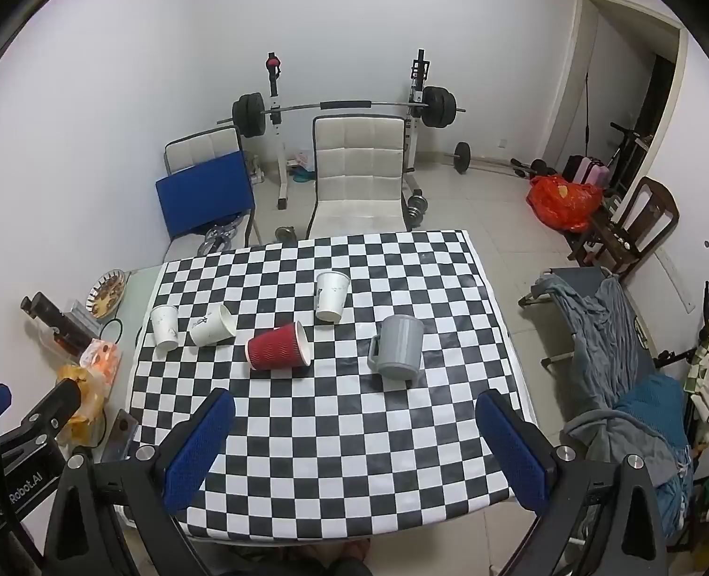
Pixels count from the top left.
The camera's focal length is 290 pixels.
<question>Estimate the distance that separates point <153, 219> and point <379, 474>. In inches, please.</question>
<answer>52.0 inches</answer>
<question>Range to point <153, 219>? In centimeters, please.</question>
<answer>106.8 centimeters from the camera.</answer>
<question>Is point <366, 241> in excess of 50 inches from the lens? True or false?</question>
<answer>False</answer>
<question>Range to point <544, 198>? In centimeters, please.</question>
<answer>Point <544, 198> sits about 191.3 centimeters away.</answer>
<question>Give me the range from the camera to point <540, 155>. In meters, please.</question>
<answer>Its depth is about 2.373 meters.</answer>
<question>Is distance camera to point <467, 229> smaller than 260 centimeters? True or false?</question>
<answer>True</answer>
